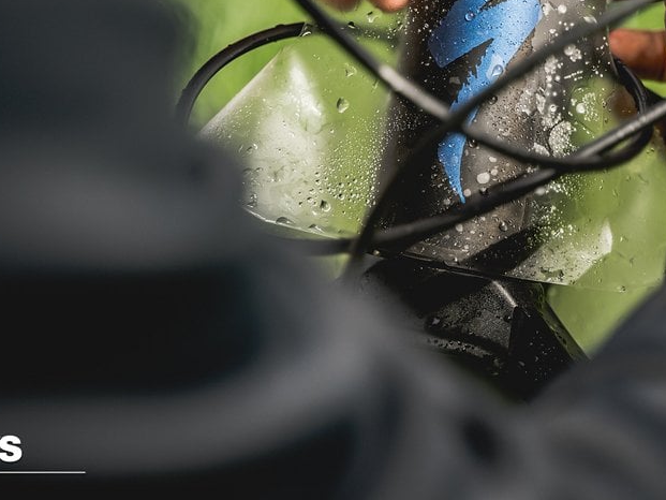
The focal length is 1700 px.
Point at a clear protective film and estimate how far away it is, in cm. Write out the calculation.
Location: (544, 112)
Opposite edges: (224, 107), (657, 137)
Size in the image = √((657 − 224)² + (137 − 107)²) = 434 px
True size ≈ 13.6 cm
Distance from the camera = focal length × true size ÷ size in the image = 1700 × 13.6 ÷ 434 = 53.3 cm
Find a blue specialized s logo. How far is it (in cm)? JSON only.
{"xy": [477, 34], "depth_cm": 52.1}
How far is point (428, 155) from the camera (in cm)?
51.7
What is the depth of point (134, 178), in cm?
34.5
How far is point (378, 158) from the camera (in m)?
0.536
